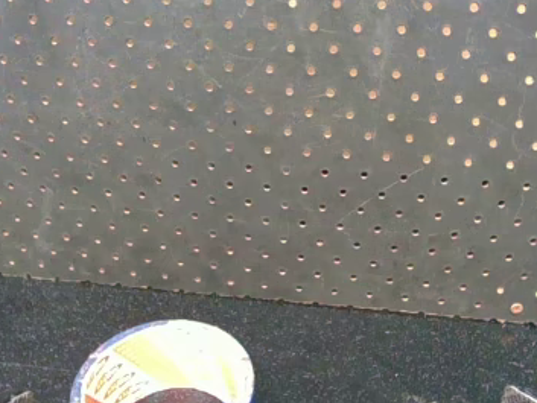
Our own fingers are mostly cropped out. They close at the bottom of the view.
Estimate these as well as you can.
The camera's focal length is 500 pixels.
measured fingertip distance to the tape roll at pixel 174,362:
8 in
gap fingertips the pegboard at pixel 425,140:
10 in
